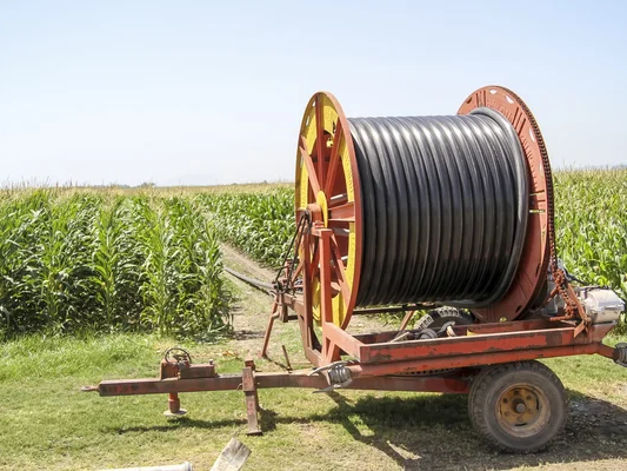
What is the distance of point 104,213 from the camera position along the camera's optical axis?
37.8ft

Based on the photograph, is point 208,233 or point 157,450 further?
point 208,233

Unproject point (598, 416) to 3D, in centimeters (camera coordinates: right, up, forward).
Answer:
(271, -172, 691)

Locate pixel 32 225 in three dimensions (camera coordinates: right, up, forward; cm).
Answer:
(-442, 16, 1134)

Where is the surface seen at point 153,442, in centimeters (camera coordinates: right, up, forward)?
(-139, -180, 629)

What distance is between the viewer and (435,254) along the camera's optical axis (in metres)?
6.45

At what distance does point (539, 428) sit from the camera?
601 centimetres

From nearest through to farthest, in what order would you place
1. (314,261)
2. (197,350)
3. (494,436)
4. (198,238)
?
(494,436), (314,261), (197,350), (198,238)

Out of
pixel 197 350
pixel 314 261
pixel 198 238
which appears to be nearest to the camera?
pixel 314 261

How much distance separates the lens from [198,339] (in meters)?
10.6

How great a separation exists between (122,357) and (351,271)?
13.5 feet

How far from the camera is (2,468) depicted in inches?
228

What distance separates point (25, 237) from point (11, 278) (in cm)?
100

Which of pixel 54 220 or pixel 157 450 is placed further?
pixel 54 220

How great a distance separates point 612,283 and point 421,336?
488cm

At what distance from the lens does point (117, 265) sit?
11049 millimetres

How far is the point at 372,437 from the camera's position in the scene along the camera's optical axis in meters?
6.38

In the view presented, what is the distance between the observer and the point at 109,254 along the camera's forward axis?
10876mm

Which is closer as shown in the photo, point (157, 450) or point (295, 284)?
point (157, 450)

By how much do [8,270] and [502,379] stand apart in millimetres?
7416

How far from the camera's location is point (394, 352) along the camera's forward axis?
567cm

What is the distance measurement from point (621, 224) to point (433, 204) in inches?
202

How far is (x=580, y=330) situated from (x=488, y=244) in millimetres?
1110
